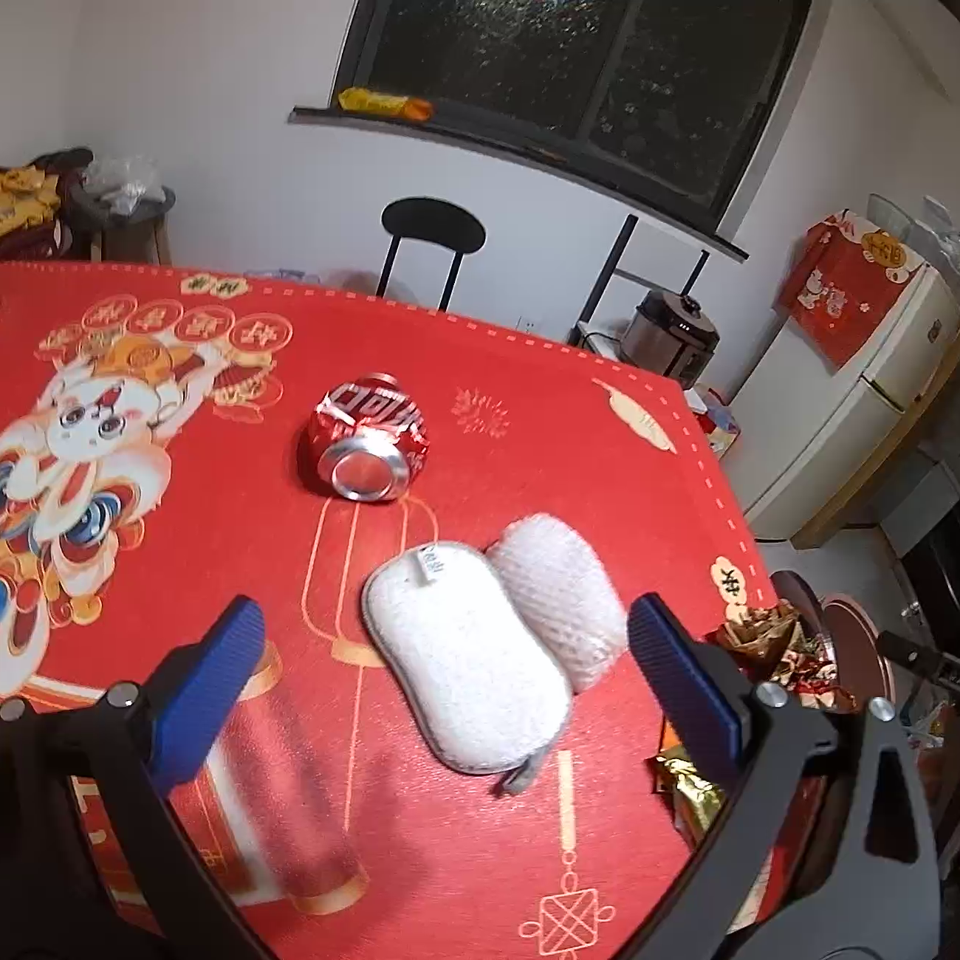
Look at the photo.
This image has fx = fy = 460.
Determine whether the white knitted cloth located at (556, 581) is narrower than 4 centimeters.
No
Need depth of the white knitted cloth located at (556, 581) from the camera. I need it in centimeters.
29.0 centimeters
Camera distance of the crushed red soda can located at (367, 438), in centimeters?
31.7 centimeters
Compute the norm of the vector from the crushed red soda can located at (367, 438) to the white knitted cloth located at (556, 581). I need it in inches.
6.4 inches
